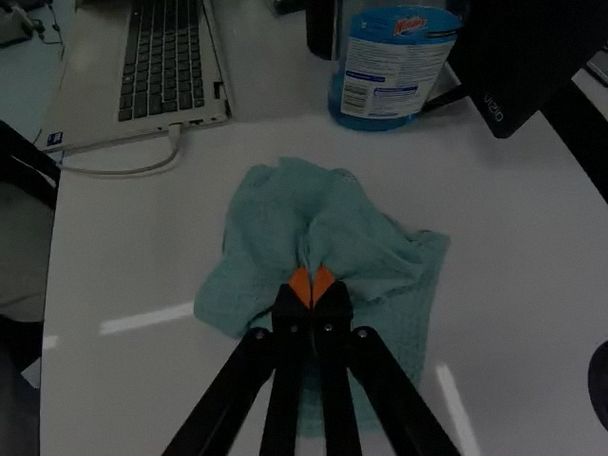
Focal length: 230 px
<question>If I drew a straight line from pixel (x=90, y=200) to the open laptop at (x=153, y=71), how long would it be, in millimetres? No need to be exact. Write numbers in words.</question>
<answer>one hundred eighty-four millimetres</answer>
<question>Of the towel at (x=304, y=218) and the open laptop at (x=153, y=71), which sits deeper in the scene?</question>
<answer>the open laptop</answer>
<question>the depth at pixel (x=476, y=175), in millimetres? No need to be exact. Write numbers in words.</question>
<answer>two hundred fifty-five millimetres</answer>
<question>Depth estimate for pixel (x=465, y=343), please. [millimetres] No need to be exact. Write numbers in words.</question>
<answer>one hundred ninety-six millimetres</answer>
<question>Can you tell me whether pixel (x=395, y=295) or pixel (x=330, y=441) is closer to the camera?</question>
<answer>pixel (x=330, y=441)</answer>
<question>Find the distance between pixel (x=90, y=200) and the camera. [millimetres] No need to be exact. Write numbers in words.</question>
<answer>two hundred thirty-seven millimetres</answer>
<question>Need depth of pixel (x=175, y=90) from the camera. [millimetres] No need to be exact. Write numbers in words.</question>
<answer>two hundred seventy-eight millimetres</answer>
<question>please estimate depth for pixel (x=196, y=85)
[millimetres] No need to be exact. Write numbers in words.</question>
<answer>two hundred eighty millimetres</answer>
